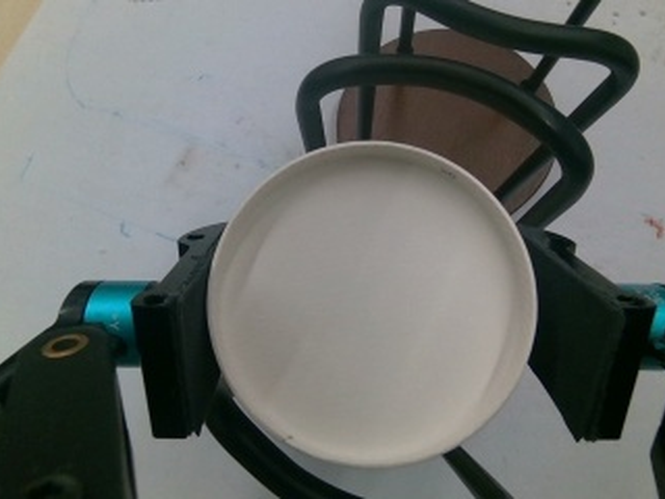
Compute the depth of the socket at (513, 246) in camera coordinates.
socket not found
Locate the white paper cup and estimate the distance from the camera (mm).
(370, 302), 78 mm
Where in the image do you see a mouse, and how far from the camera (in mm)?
not in the image
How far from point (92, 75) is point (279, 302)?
approximately 238 mm
